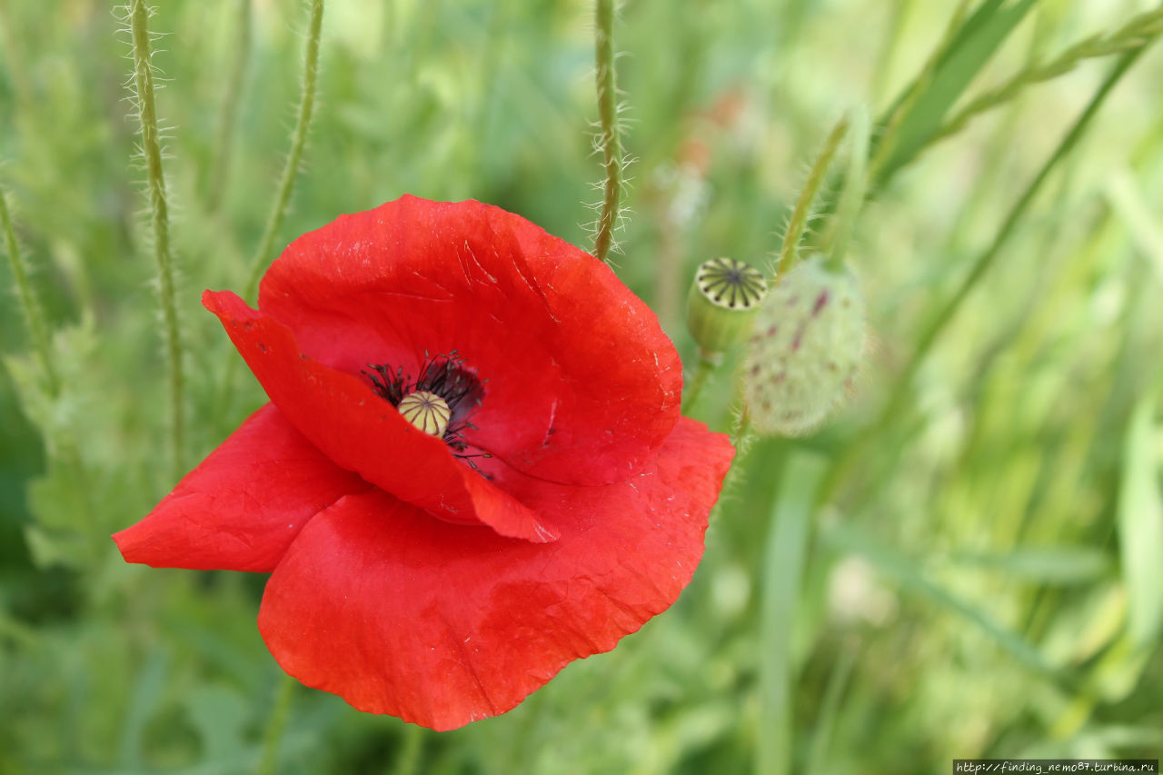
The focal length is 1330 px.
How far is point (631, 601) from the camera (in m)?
0.139
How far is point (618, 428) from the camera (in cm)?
14.9
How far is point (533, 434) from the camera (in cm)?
16.4
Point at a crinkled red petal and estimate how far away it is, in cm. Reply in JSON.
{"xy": [485, 587], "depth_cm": 14.2}
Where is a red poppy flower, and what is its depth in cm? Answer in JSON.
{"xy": [444, 462], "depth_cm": 13.4}
